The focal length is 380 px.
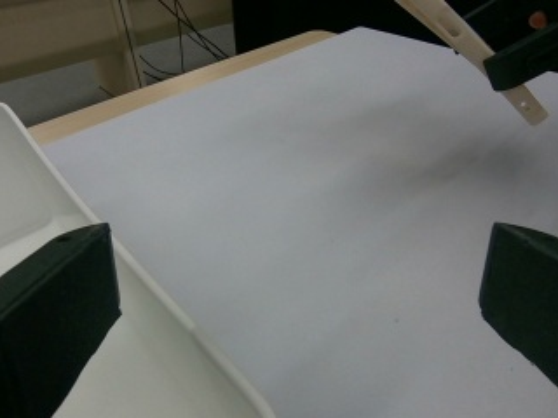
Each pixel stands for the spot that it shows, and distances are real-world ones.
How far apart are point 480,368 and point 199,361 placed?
15.6 centimetres

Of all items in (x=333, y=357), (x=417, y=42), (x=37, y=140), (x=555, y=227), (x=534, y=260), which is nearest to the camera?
(x=534, y=260)

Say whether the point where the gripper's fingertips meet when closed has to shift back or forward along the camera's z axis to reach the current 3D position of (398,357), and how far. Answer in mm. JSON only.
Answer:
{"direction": "forward", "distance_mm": 91}

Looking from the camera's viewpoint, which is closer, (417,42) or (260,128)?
(260,128)

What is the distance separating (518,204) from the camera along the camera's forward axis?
0.982 feet

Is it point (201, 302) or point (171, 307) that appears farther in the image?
point (201, 302)

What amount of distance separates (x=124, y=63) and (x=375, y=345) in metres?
1.747

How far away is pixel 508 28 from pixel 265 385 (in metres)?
0.303

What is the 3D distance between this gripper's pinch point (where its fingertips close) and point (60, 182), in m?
0.119

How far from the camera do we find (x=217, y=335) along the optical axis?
0.705 ft

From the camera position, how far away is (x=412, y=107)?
424 mm

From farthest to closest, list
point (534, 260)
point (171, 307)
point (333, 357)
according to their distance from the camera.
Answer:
point (333, 357)
point (171, 307)
point (534, 260)

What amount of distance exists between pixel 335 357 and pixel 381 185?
161 mm

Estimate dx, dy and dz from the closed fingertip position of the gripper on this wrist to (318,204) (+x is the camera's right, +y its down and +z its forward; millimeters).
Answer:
(24, -11, 186)

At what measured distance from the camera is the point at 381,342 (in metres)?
0.212

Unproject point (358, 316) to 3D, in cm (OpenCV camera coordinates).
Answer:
(4.7, 6.3, 22.4)

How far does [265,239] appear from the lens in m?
0.271

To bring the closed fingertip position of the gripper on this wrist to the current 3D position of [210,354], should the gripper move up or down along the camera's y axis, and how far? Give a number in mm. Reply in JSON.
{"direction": "down", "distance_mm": 35}

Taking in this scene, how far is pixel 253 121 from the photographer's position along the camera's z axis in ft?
1.320

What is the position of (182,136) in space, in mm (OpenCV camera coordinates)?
(-98, -73, 381)

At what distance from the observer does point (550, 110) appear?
415mm

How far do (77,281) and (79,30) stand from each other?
1698mm

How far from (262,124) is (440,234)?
8.29 inches

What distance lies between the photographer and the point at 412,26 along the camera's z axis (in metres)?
1.159

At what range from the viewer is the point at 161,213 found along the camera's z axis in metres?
0.293

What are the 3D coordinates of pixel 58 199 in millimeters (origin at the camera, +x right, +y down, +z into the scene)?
(-131, -6, 219)

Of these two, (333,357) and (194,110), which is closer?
(333,357)
